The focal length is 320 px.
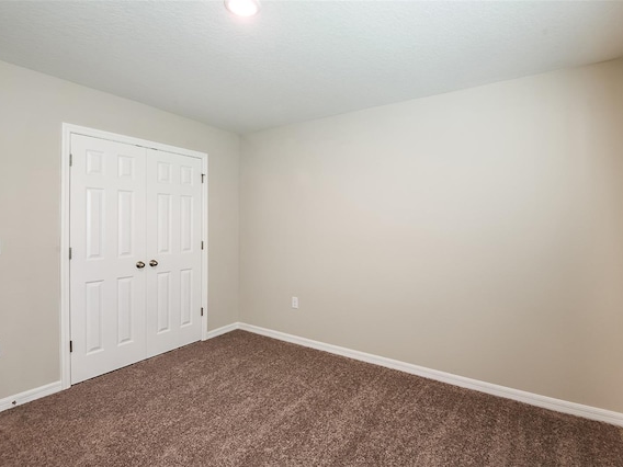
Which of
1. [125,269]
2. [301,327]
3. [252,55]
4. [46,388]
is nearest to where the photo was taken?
[252,55]

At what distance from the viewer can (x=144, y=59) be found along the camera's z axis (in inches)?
89.6

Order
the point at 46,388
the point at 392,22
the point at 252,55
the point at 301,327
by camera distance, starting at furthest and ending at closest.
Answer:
the point at 301,327 > the point at 46,388 > the point at 252,55 > the point at 392,22

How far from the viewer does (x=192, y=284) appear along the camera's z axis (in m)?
3.67

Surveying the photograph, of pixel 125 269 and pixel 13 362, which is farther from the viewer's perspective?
pixel 125 269

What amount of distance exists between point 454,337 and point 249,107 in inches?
111

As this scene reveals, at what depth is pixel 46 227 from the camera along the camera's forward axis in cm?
258

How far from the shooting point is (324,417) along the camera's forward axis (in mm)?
2227

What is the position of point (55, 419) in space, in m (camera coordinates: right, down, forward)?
(-1.74, 1.27, 2.25)

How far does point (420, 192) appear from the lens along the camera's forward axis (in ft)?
9.23

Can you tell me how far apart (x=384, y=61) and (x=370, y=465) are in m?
2.54

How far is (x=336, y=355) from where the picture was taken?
10.8ft

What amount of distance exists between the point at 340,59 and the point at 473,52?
870 mm

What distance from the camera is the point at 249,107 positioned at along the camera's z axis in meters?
3.17

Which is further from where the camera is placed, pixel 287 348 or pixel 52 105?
pixel 287 348

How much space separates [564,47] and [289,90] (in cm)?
195

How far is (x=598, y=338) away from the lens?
2.12 m

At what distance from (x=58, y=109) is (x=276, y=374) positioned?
111 inches

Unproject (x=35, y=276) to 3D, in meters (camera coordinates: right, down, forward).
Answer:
(-2.10, 0.33, 2.53)

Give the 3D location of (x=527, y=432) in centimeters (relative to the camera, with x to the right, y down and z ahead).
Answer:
(139, 128, 201)

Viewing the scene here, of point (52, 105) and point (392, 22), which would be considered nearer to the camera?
point (392, 22)

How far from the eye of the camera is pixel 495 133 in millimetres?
2467

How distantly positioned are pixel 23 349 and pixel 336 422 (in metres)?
2.38
